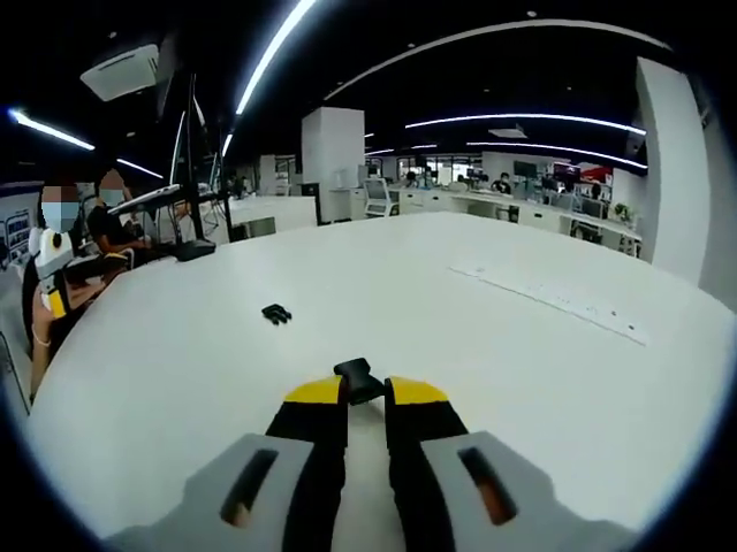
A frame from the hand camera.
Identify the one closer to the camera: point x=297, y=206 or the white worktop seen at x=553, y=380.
the white worktop seen at x=553, y=380
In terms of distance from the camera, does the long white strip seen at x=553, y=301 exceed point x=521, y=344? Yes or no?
yes
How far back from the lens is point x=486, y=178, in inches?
approx. 190.2 inches
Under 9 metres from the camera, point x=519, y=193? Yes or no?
yes
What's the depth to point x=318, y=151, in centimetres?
approx. 429.7 centimetres
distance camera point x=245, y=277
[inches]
approx. 12.8 inches
